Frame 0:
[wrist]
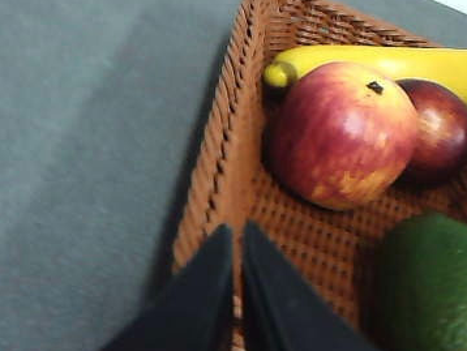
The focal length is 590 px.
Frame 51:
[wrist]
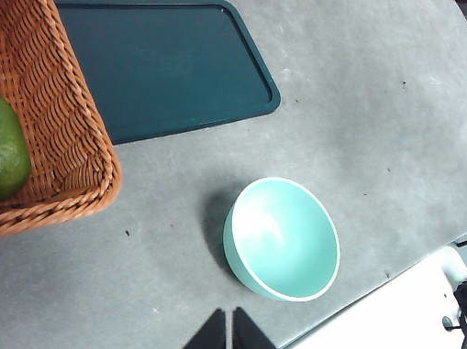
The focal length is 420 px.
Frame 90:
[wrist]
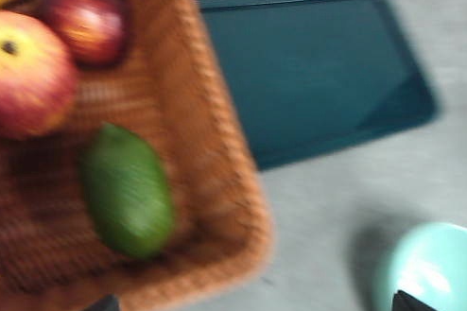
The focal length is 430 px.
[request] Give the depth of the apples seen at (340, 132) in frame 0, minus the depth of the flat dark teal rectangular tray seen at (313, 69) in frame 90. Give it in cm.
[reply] -13.4 centimetres
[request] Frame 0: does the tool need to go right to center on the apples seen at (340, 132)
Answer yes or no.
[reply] yes
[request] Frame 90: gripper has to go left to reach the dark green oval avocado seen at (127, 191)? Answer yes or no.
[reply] yes
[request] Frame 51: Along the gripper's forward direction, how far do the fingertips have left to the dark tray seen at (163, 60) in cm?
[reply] 38.7 centimetres
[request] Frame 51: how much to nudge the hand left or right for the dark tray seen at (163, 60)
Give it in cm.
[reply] 7.4 centimetres to the left
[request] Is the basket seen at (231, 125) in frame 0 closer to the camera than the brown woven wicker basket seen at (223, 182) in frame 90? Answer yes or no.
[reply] yes
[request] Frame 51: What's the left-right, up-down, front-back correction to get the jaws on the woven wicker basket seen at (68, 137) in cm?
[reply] 13.0 centimetres to the left, 1.6 centimetres up and 23.1 centimetres forward
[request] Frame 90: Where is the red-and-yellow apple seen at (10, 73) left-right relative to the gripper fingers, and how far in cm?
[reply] 13.7 centimetres to the left
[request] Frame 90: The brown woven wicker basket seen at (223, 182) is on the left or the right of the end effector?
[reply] left
